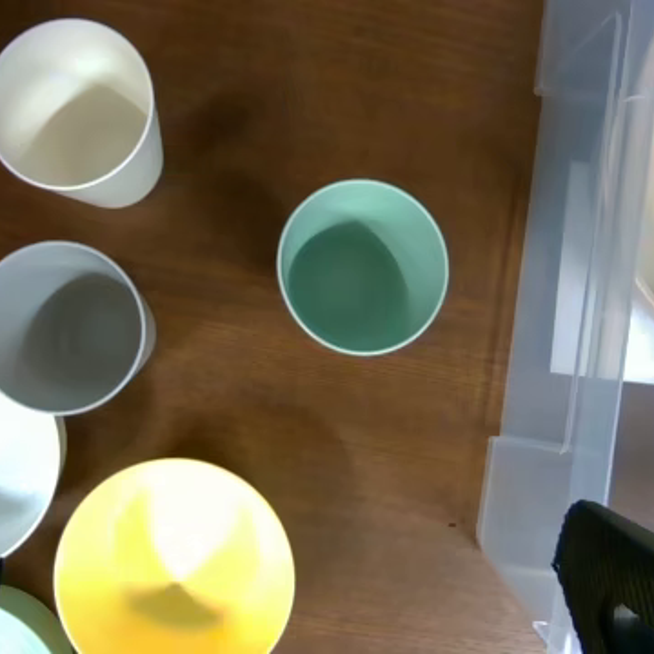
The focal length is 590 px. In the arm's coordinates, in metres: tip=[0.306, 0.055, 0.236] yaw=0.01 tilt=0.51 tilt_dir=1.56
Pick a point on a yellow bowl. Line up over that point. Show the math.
Yellow bowl: at (175, 560)
Going straight down, the gripper lands at: (277, 411)
Error right in the image ~ -0.058 m
Error up in the image ~ -0.084 m
Image right, in the arm's axes = (cos(yaw), sin(yaw)) = (cos(0.01), sin(0.01)) = (1.000, 0.010)
Image up, in the arm's axes = (-sin(yaw), cos(yaw)) = (-0.010, 1.000)
Move = error right * image right + error up * image up = -0.058 * (1.000, 0.010) + (-0.084) * (-0.010, 1.000) = (-0.057, -0.085) m
Target = tip + move = (0.306, 0.055) + (-0.057, -0.085) = (0.249, -0.030) m
Length of the move = sqrt((-0.057)**2 + (-0.085)**2) = 0.102 m
Already lined up (within 0.02 m)? 0.102 >= 0.02, so no
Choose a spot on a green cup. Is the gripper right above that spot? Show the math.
Green cup: at (360, 251)
Going straight down, the gripper lands at: (277, 411)
Error right in the image ~ 0.046 m
Error up in the image ~ 0.092 m
Image right, in the arm's axes = (cos(yaw), sin(yaw)) = (cos(0.01), sin(0.01)) = (1.000, 0.010)
Image up, in the arm's axes = (-sin(yaw), cos(yaw)) = (-0.010, 1.000)
Move = error right * image right + error up * image up = 0.046 * (1.000, 0.010) + 0.092 * (-0.010, 1.000) = (0.045, 0.092) m
Target = tip + move = (0.306, 0.055) + (0.045, 0.092) = (0.351, 0.147) m
Length of the move = sqrt(0.045**2 + 0.092**2) = 0.102 m
Lined up (within 0.02 m)? 0.102 >= 0.02, so no
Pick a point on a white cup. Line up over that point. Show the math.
White cup: at (69, 106)
Going straight down, the gripper lands at: (277, 411)
Error right in the image ~ -0.114 m
Error up in the image ~ 0.167 m
Image right, in the arm's axes = (cos(yaw), sin(yaw)) = (cos(0.01), sin(0.01)) = (1.000, 0.010)
Image up, in the arm's axes = (-sin(yaw), cos(yaw)) = (-0.010, 1.000)
Move = error right * image right + error up * image up = -0.114 * (1.000, 0.010) + 0.167 * (-0.010, 1.000) = (-0.116, 0.166) m
Target = tip + move = (0.306, 0.055) + (-0.116, 0.166) = (0.190, 0.221) m
Length of the move = sqrt((-0.116)**2 + 0.166**2) = 0.203 m
Already lined up (within 0.02 m)? 0.203 >= 0.02, so no
